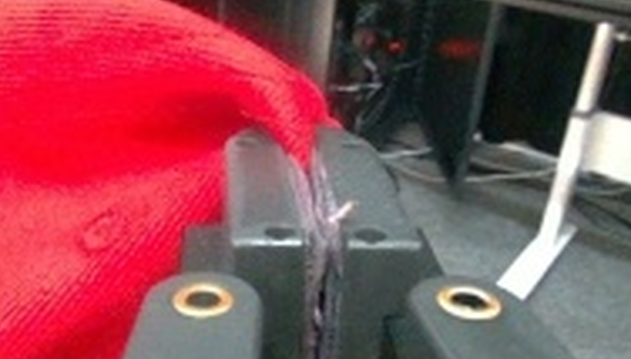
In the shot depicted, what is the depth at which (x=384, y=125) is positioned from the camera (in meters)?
2.294

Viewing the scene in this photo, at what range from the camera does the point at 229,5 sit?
1651mm

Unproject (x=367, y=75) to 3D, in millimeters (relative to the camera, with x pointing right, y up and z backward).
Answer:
(140, 297, -2107)

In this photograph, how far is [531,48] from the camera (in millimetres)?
2135

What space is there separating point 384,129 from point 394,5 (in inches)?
15.08

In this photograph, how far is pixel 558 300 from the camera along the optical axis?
1.762 meters

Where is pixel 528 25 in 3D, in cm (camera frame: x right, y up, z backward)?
(58.2, 43.1, -210.3)

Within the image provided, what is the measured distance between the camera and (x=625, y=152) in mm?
1734

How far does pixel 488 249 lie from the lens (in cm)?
191.3

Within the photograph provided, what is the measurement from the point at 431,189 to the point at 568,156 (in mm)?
461

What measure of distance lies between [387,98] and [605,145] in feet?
2.225

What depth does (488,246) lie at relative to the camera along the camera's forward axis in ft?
6.309

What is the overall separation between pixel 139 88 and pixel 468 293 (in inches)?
3.05

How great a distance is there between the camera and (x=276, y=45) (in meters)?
1.817

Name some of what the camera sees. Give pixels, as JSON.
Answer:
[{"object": "red cap", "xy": [18, 256]}]
